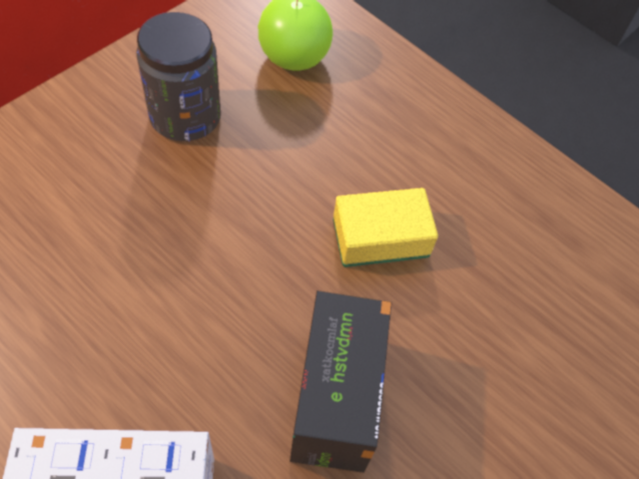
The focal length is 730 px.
far object the box located at [341, 382] vs point [429, 179] - Point [429, 179].
far object the jar located at [179, 75] vs point [359, 112] - Point [359, 112].
far object the sponge located at [383, 227] vs point [317, 411] - The sponge located at [383, 227].
far object point [31, 460] vs point [155, 106] - Point [155, 106].
point [326, 392] distance from lens - 54.5 cm.
point [336, 343] depth value - 56.6 cm.
the box located at [341, 382] to the sponge located at [383, 227] straight line - 17.7 cm.
real distance point [326, 392] to point [429, 179] - 29.6 cm.
